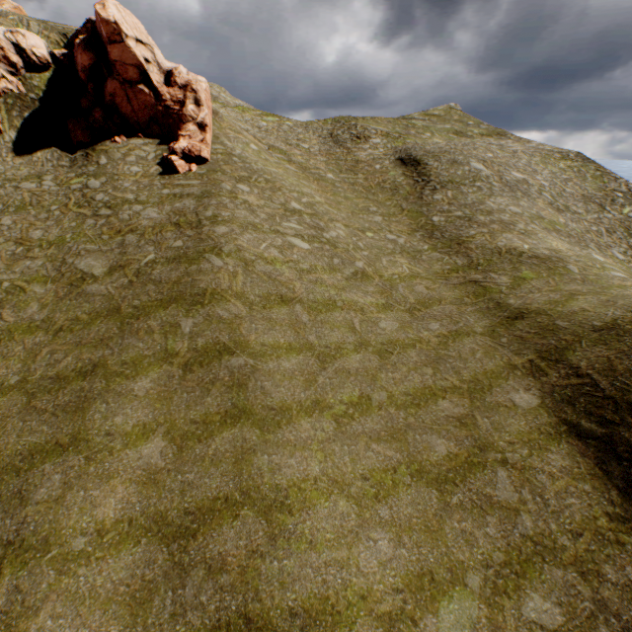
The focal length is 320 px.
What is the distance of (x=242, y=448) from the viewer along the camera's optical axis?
38.0 ft

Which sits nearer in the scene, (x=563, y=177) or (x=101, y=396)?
(x=101, y=396)

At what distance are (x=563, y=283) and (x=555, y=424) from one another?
9993 millimetres

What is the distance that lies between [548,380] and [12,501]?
67.1ft

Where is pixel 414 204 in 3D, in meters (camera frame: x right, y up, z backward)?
(9.02, 10.20, -29.00)

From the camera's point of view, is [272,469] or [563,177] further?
[563,177]

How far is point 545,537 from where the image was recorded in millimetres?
10156

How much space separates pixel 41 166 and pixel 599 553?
3600 cm

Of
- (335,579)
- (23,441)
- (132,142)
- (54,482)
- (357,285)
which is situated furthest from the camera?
(132,142)

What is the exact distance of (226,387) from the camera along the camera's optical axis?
43.3ft

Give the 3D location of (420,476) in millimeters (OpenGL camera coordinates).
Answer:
(3827, -5895, -11609)

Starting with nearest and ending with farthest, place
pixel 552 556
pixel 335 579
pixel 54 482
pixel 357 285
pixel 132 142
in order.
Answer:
pixel 335 579
pixel 552 556
pixel 54 482
pixel 357 285
pixel 132 142

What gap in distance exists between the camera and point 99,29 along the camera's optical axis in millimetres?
23250

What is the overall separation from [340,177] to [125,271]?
23688 mm

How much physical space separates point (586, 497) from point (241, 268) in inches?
682

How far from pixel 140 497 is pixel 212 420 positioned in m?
3.24

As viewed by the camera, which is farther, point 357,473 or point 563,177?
point 563,177

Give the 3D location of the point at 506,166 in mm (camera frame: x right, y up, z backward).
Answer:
(20510, 16141, -34094)

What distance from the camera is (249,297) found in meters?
16.4

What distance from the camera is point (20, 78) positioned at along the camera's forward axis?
2347cm

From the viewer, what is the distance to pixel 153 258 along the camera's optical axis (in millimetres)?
17734

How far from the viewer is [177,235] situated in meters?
18.8

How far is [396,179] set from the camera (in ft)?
108
